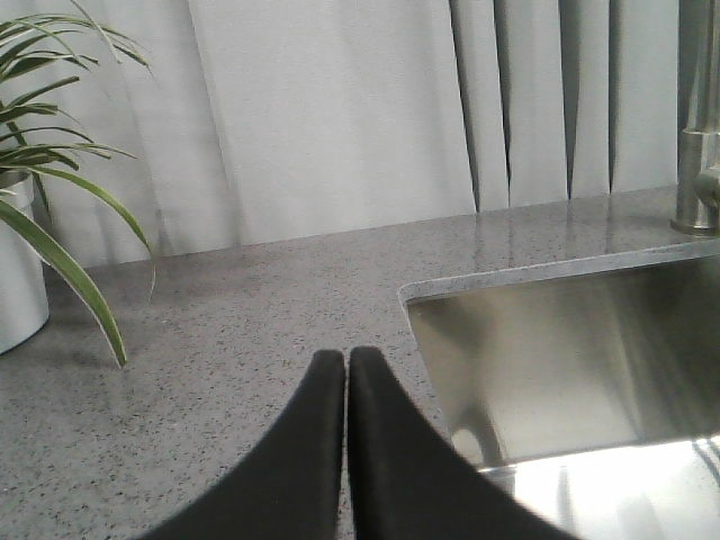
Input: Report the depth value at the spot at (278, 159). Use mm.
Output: 661 mm
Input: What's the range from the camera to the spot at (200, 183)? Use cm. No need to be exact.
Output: 67 cm
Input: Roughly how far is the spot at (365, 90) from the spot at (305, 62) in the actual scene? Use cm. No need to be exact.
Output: 7 cm
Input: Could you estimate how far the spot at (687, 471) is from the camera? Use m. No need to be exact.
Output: 0.51 m
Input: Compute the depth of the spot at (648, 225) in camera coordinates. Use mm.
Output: 562 mm
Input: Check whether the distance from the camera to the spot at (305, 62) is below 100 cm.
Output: Yes
